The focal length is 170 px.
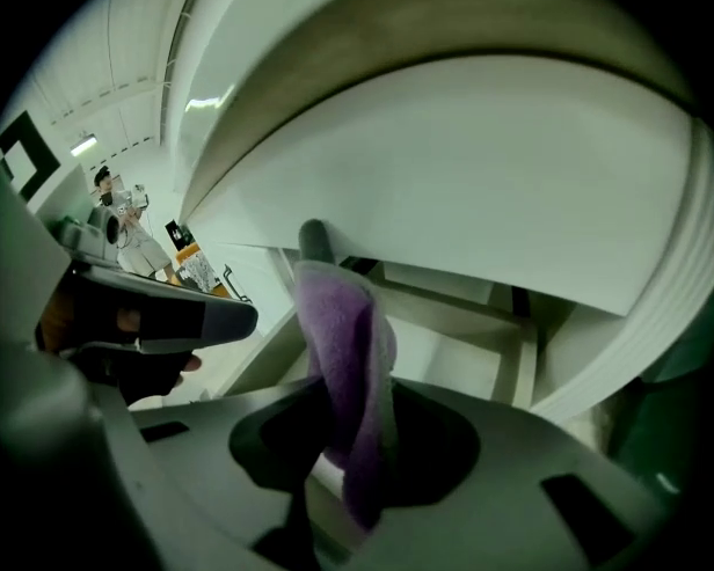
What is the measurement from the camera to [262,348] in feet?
0.592

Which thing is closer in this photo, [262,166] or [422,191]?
[422,191]

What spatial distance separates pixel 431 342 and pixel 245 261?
30.1cm

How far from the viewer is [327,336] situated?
9.2cm

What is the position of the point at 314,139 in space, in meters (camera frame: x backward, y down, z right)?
(-0.074, -0.075, -0.022)

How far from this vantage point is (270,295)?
28.4 cm

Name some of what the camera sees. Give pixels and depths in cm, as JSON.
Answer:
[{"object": "purple cloth", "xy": [349, 360], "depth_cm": 8.8}]

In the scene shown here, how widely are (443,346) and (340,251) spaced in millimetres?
157

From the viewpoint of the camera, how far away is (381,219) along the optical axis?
0.276ft

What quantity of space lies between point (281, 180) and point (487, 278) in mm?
137

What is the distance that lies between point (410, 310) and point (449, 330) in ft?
0.162

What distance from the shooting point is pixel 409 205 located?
72 millimetres

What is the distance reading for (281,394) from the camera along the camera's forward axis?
0.230ft

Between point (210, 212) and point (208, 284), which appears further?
point (208, 284)

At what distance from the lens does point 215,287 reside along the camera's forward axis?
0.833 metres

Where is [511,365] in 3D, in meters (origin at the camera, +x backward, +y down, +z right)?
(-0.120, 0.073, 0.142)

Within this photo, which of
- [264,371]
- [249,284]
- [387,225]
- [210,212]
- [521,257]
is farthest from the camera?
[249,284]

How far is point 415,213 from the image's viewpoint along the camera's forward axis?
0.238ft
